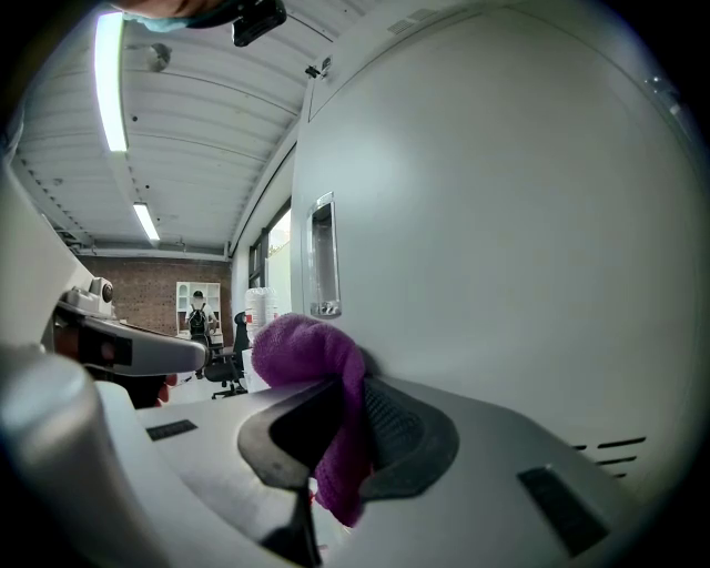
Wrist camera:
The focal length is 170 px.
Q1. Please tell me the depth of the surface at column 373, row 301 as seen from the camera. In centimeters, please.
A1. 10.0 cm

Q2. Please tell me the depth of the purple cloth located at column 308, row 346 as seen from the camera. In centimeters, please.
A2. 10.2 cm

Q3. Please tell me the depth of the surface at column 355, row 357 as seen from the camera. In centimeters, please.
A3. 10.2 cm

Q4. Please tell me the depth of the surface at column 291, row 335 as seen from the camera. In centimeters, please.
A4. 10.6 cm

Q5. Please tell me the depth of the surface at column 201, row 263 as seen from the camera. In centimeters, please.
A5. 311.4 cm

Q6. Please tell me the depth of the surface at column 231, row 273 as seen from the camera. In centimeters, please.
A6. 357.3 cm

